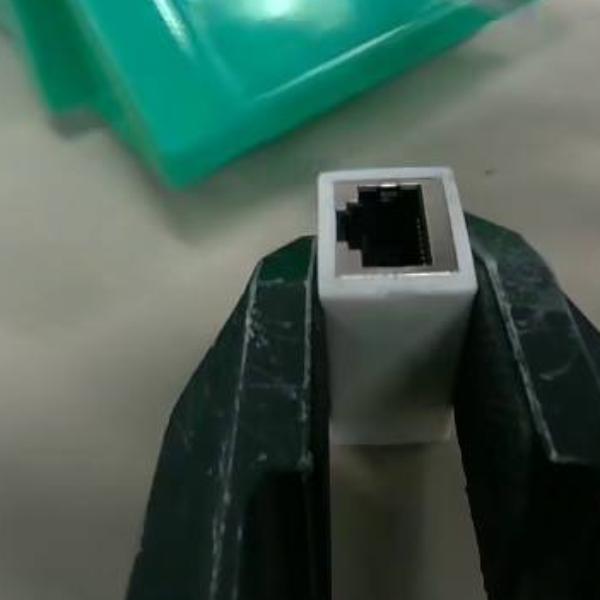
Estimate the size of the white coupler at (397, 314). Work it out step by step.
Actual size ≈ 3.8 cm
Edge pixels: (394, 168), (401, 443)
Size in pixels = √((401 - 394)² + (443 - 168)²) = 275 px
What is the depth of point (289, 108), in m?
0.12
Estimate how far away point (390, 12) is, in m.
0.13
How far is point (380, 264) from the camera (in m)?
0.09
